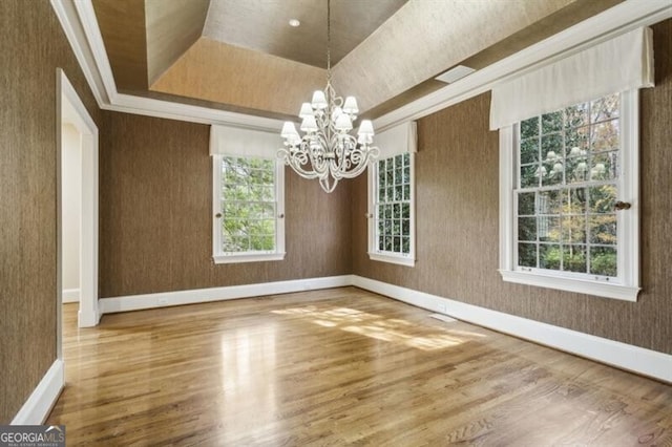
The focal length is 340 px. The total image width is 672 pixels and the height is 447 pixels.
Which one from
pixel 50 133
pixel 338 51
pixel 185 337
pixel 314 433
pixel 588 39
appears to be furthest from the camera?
pixel 338 51

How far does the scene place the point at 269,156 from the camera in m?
5.59

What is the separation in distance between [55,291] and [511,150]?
14.0ft

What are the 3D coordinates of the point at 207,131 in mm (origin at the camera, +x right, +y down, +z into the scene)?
(-1943, -1388, 5199)

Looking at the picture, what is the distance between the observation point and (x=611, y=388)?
249 centimetres

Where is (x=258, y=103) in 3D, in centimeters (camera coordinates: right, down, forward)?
(-112, -175, 500)

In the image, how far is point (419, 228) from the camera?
16.2ft

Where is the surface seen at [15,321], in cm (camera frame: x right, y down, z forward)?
(-168, 51, 180)

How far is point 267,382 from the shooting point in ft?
8.52

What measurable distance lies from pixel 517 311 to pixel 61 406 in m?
3.97

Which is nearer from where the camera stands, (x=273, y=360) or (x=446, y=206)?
(x=273, y=360)

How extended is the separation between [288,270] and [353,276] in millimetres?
1279

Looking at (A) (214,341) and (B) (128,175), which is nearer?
(A) (214,341)

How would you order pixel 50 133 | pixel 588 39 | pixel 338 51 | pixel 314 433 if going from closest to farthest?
pixel 314 433
pixel 50 133
pixel 588 39
pixel 338 51

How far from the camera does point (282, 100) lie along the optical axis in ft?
16.6

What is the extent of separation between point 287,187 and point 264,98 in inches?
59.1

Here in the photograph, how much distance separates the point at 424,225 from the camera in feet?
15.9

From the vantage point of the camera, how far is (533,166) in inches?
140

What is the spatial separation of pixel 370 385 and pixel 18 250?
233cm

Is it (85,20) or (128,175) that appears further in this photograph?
(128,175)

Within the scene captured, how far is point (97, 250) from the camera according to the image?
163 inches

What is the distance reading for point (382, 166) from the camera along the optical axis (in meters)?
5.77

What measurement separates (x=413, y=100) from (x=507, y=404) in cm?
373
